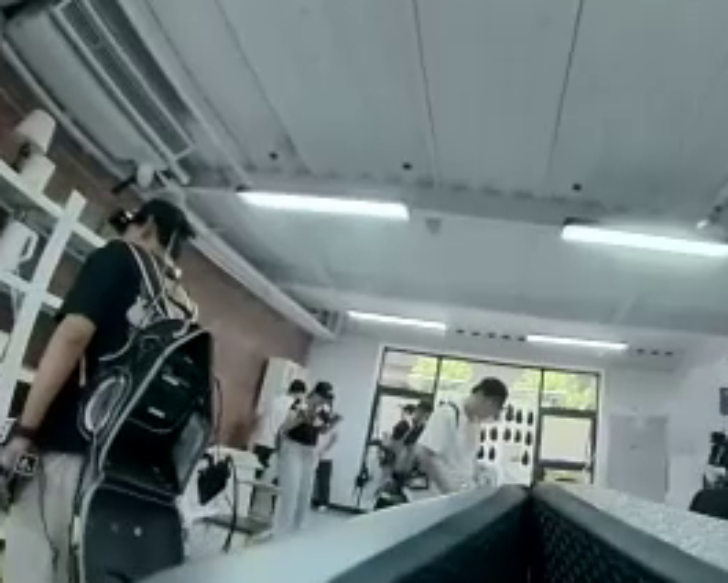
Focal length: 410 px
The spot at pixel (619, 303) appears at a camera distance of 158 inches.
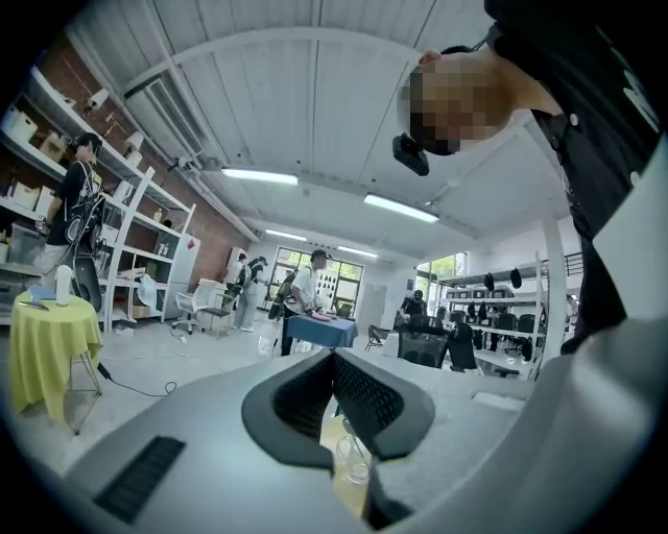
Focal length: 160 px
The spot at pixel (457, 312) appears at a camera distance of 103 inches.
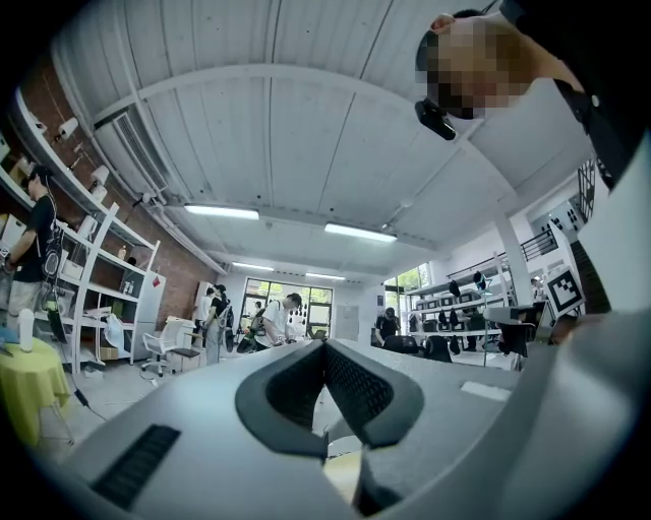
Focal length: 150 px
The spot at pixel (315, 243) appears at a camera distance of 142 inches.
